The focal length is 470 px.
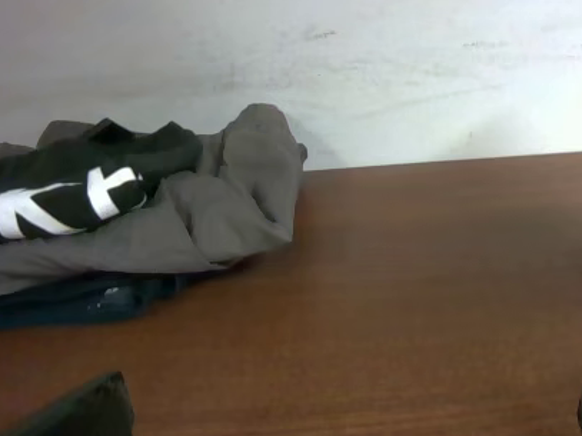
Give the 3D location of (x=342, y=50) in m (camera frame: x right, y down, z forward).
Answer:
(0.063, -0.200, 0.556)

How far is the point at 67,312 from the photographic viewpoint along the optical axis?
1.344 ft

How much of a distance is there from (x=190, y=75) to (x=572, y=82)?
1.551 feet

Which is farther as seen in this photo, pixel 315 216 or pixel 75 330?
pixel 315 216

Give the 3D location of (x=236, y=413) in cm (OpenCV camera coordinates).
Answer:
(-3.4, 12.5, 30.0)

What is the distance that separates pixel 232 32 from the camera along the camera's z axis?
566mm

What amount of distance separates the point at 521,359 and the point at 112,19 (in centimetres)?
56.6

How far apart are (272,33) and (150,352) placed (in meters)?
0.383

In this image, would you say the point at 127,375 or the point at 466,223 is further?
the point at 466,223

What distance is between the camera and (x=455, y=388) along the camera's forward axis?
0.286 meters

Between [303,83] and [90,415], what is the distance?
1.764 ft

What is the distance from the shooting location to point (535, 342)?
0.306 metres

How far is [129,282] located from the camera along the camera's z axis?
1.323ft

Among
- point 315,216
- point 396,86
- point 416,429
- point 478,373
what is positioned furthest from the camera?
point 396,86

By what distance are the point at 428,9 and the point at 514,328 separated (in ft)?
1.239

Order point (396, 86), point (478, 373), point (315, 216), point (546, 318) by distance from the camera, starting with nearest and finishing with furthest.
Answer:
point (478, 373)
point (546, 318)
point (315, 216)
point (396, 86)

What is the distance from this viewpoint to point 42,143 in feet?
1.991

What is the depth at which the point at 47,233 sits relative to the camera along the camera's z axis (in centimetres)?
39.8

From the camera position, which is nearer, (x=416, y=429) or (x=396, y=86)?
(x=416, y=429)

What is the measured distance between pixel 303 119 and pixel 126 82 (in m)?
0.224

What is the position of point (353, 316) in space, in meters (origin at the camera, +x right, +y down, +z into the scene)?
(0.050, 0.078, 0.363)

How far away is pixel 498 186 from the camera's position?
51.9cm

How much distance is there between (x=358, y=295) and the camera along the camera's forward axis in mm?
386
